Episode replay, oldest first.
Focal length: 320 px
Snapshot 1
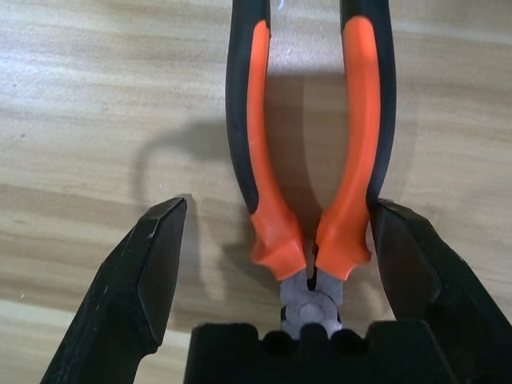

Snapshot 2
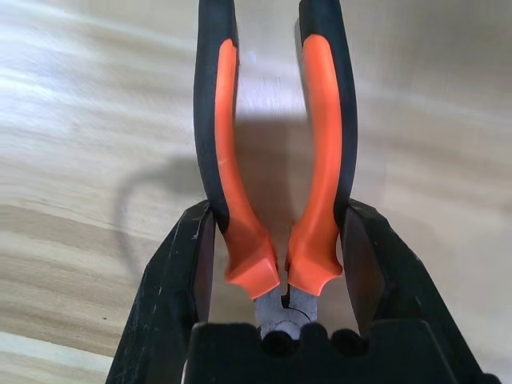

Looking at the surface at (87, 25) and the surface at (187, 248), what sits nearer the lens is the surface at (187, 248).
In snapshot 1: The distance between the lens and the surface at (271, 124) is 12 cm.
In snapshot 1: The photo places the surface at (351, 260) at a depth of 11 cm.
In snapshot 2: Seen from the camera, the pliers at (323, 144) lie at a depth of 11 cm.
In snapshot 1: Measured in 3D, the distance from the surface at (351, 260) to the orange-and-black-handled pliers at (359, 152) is 4 cm.
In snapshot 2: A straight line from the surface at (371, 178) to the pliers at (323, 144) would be 3 cm long.
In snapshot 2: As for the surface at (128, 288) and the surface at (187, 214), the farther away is the surface at (128, 288).
